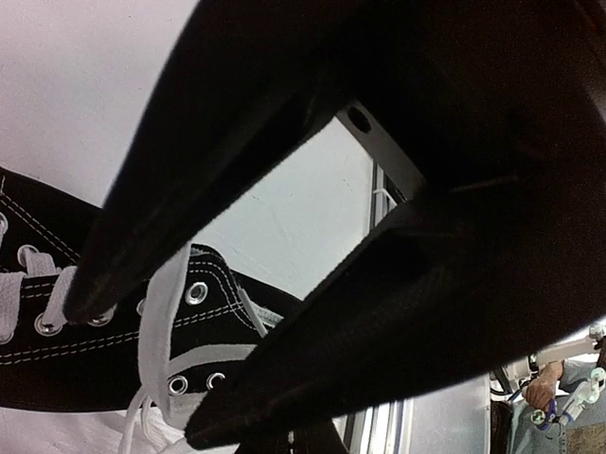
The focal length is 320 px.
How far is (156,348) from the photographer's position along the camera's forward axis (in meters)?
0.094

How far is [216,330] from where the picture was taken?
0.399 ft

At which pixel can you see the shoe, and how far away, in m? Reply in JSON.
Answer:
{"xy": [57, 378], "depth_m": 0.076}

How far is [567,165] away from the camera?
31 mm

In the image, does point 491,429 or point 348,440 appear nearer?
point 348,440

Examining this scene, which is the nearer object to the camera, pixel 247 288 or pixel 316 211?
pixel 247 288

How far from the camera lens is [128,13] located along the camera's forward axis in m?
0.186

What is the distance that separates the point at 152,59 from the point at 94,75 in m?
0.053

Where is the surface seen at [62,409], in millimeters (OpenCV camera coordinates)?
(-78, 63, 76)

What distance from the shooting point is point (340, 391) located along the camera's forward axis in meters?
0.038

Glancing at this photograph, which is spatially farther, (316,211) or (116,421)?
(316,211)

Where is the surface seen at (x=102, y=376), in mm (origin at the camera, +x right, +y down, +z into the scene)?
(-65, 53, 88)

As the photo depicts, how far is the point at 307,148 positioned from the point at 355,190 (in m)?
0.084

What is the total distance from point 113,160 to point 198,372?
0.380ft

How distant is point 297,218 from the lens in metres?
0.261

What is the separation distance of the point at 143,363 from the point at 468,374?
0.103 meters

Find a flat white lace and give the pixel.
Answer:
[163,312]

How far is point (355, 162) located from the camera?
1.299 feet

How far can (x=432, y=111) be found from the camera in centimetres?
4.5
